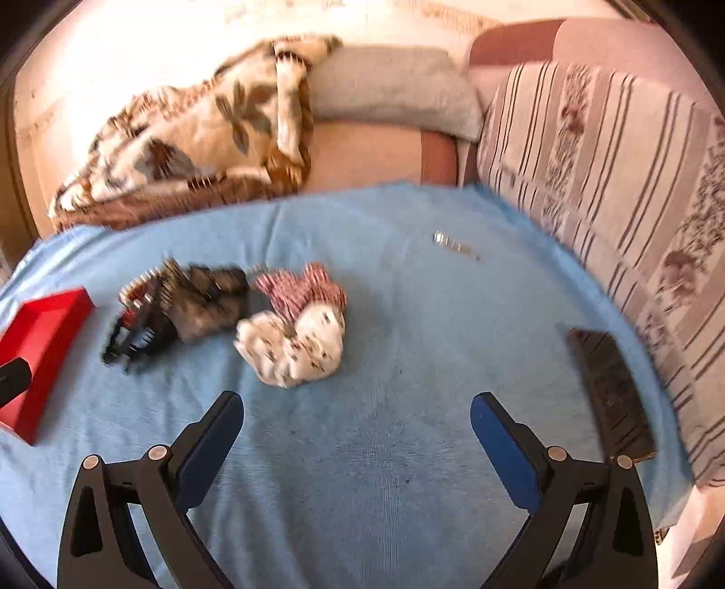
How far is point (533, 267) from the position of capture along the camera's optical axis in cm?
33.2

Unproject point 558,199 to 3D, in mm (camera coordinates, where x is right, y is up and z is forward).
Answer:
(316, 179, 327)

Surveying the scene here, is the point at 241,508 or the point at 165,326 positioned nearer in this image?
the point at 241,508

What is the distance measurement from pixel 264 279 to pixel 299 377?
0.113 metres

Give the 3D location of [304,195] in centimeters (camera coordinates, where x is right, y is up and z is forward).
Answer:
(-10.9, 24.3, 52.9)

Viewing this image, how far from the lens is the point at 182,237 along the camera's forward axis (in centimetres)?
40.0

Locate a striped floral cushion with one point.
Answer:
(612, 181)

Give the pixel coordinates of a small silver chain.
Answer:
(456, 245)

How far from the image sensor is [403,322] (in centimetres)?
25.9

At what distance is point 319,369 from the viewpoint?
20.2 centimetres

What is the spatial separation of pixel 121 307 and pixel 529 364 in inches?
18.88

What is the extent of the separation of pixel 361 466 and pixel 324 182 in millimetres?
534

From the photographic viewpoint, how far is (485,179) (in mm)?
509

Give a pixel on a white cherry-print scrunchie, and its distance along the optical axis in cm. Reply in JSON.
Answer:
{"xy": [295, 349], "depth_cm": 19.1}

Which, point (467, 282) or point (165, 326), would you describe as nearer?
point (165, 326)

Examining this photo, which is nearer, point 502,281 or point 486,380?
point 486,380

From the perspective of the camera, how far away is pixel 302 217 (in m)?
0.428

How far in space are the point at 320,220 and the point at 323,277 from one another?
19.2 centimetres

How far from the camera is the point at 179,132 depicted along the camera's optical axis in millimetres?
369

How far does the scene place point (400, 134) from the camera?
1.646 ft
